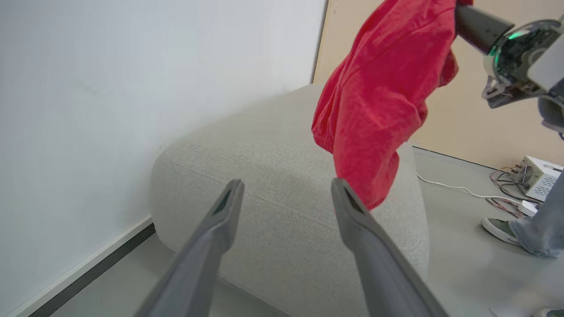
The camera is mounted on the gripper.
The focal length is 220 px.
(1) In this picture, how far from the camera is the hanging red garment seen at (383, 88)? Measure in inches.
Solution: about 6.7 inches
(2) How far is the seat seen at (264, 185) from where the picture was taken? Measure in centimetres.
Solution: about 37.3 centimetres
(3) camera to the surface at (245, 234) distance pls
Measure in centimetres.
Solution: about 36.7 centimetres
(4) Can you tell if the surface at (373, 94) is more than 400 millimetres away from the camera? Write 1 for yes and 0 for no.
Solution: 0
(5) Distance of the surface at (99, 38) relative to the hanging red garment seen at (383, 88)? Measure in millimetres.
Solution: about 489 millimetres
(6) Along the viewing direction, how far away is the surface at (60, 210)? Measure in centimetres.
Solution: about 39.8 centimetres
